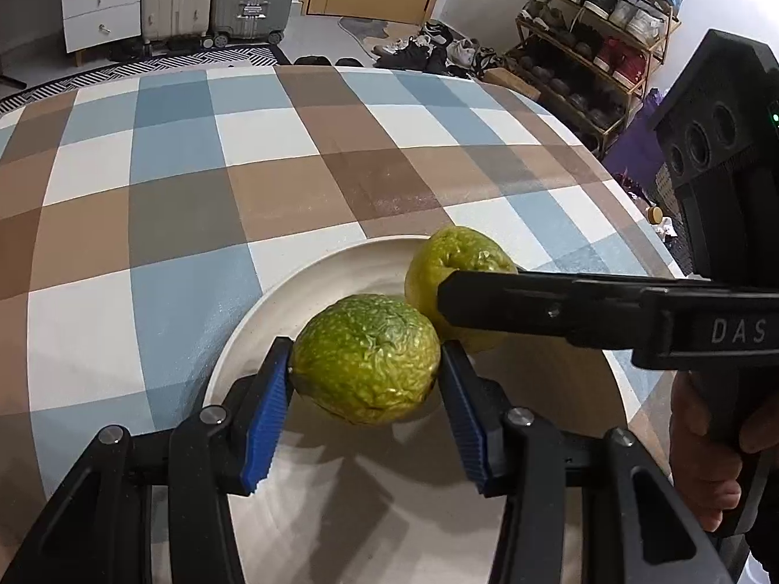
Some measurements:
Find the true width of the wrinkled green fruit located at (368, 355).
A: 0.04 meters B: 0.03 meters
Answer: A
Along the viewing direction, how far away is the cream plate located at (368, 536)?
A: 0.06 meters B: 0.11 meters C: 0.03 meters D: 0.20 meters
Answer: B
